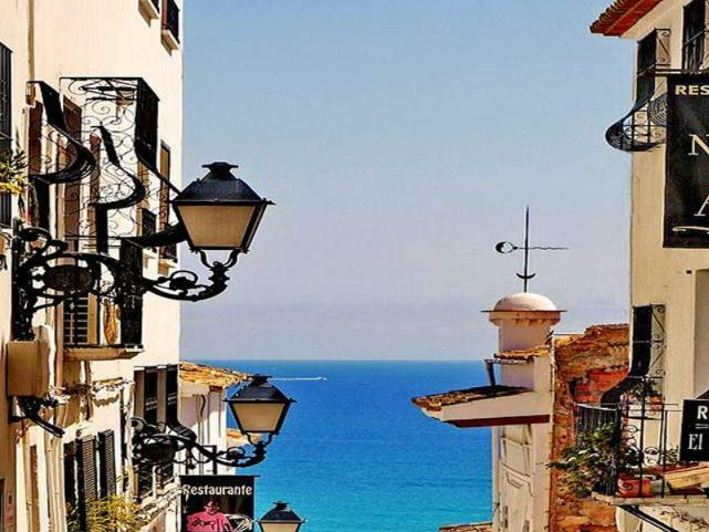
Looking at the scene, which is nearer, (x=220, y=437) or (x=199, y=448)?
(x=199, y=448)

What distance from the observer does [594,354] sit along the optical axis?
2600 cm

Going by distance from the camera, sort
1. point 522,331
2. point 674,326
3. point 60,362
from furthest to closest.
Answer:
point 522,331 > point 674,326 > point 60,362

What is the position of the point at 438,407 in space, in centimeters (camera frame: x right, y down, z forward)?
(125, 211, 2769)

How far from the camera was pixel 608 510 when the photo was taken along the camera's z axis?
25.5 metres

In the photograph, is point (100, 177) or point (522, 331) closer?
point (100, 177)

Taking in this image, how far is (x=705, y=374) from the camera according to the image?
20242 mm

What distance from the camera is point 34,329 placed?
1359 centimetres

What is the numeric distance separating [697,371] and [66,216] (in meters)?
7.85

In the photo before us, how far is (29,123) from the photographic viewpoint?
543 inches

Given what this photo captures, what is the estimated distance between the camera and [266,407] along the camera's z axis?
1721cm

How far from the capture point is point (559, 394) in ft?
84.1

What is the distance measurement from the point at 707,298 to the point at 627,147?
209 centimetres

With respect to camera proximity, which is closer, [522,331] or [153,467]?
[153,467]

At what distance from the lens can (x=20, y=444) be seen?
43.0 feet

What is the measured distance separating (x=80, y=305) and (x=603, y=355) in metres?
12.7

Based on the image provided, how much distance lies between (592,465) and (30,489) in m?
6.72

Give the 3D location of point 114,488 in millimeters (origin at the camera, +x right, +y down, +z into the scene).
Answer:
(-2251, 2086, 17461)

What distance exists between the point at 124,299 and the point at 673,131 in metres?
4.61

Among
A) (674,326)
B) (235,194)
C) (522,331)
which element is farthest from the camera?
(522,331)

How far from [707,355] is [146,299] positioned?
616cm

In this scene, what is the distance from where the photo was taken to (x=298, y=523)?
23.0 metres

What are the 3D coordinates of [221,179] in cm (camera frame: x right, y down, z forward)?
(-76, -49, 1071)
